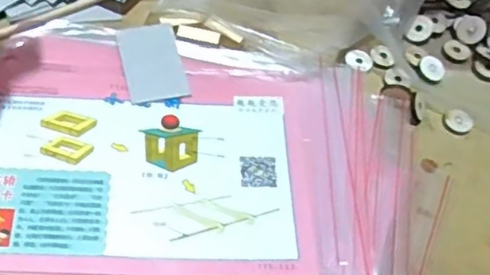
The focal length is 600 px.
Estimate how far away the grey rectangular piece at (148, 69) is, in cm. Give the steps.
Edges: (144, 25), (162, 100)
Actual span ≈ 5.2 cm
Apparent span = √((162 - 144)² + (100 - 25)²) = 77 px
Distance from the camera = focal length · actual span / apparent span = 600 · 5.2 / 77 = 40.5 cm
